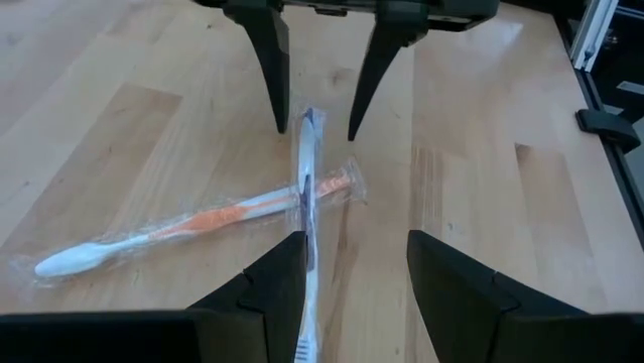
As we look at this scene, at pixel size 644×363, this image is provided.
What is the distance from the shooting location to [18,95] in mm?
237

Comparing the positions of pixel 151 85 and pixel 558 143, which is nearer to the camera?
pixel 151 85

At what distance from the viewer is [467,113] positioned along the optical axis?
29.6 centimetres

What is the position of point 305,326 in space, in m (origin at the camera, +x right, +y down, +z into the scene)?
(-0.009, 0.081, 0.182)

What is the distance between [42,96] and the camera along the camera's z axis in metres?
0.240

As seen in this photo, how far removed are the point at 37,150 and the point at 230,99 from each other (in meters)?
0.132

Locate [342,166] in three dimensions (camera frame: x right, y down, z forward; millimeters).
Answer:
(15, -11, 244)

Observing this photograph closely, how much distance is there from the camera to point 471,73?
328mm

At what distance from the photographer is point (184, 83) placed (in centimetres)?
26.6

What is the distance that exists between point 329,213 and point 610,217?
22.8 cm

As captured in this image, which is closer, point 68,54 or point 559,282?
point 559,282

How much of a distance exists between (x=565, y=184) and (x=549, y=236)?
0.060 m

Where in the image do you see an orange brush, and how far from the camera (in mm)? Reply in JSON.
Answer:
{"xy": [217, 224], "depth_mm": 207}

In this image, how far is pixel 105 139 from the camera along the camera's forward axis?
0.746ft

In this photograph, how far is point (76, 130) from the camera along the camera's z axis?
228 millimetres

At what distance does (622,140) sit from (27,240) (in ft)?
1.564

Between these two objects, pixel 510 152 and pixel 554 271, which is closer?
pixel 554 271

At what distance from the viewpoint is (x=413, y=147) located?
0.866ft

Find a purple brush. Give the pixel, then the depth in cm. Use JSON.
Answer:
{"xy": [307, 212], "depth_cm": 22.0}
